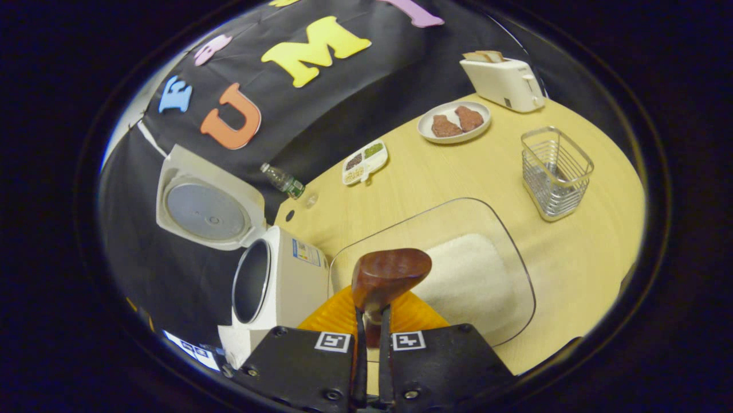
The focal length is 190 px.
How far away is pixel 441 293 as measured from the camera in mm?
212

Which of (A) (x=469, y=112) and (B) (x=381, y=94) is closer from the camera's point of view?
(A) (x=469, y=112)

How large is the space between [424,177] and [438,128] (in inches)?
7.25

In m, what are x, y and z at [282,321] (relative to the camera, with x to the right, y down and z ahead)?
(-0.109, 0.160, 0.175)

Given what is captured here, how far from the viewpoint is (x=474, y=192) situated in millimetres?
276

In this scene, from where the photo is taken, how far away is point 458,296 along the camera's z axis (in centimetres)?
19.5

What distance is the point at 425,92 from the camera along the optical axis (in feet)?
1.842

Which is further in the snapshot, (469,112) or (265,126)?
(265,126)

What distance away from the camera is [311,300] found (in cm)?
24.2

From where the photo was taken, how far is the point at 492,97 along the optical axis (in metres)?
0.329

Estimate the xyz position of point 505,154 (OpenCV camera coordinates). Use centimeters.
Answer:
(26.2, -12.0, 26.7)

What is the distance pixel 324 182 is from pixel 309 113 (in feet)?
1.050

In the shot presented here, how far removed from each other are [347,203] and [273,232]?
0.231 metres

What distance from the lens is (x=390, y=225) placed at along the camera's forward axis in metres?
0.352

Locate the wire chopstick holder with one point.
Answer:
(555, 172)

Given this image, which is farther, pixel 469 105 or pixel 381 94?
pixel 381 94

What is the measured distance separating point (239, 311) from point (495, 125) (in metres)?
0.688

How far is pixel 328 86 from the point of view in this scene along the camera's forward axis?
53.2 centimetres

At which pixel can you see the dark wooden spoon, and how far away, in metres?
(391, 276), 0.069 metres
